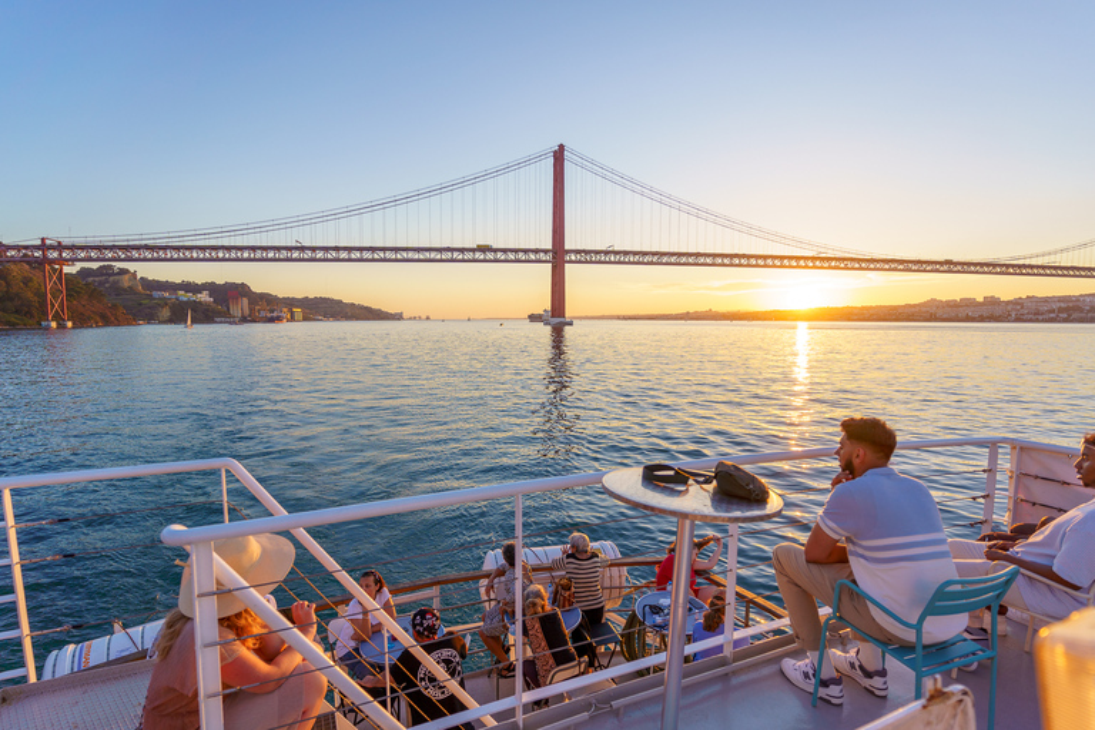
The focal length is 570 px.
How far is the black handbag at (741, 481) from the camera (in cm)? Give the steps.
Endpoints: (713, 473), (769, 492)
True span ≈ 15.0 cm
Apparent span = √((769 - 713)² + (492 - 473)²) = 59 px
Depth = focal length × true span / apparent span = 570 × 15.0 / 59 = 144.9 cm
